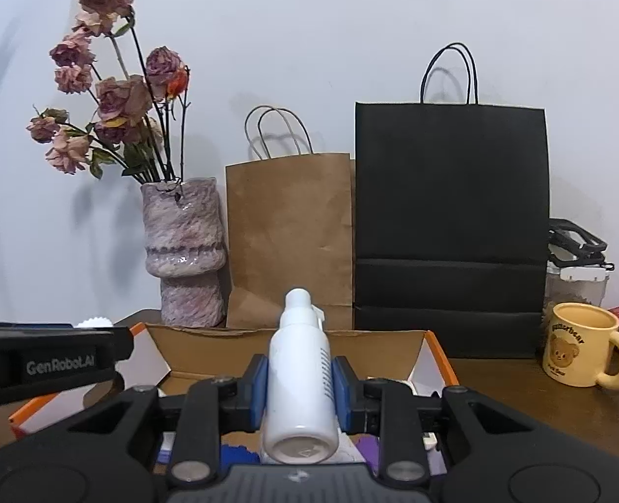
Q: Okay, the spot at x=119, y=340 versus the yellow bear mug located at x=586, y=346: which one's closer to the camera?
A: spot at x=119, y=340
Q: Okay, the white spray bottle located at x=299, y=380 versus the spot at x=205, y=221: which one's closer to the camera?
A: white spray bottle located at x=299, y=380
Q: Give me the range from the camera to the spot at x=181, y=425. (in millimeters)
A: 68
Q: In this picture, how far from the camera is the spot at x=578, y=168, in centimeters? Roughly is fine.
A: 46
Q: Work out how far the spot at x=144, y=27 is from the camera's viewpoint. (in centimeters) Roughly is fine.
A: 61
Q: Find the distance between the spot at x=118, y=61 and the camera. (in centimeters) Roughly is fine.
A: 63
